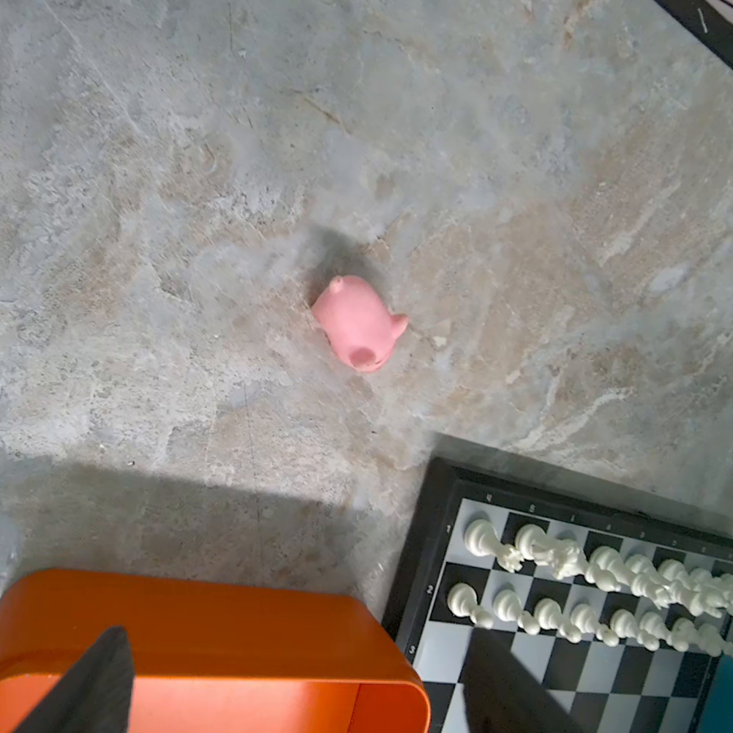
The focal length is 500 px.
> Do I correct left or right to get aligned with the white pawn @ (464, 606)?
right
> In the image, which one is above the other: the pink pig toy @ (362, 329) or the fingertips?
The pink pig toy @ (362, 329).
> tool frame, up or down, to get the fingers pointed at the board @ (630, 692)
down
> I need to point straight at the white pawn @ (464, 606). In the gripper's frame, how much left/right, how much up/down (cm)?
9.0 right / 13.3 down
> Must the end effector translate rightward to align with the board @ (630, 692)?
Yes.
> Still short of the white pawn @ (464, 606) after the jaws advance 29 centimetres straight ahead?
No.
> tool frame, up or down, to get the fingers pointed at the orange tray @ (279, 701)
down
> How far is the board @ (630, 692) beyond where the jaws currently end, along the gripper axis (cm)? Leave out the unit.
14.0
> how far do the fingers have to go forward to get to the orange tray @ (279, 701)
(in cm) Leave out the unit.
9.6
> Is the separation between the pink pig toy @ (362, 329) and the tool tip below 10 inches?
Yes.
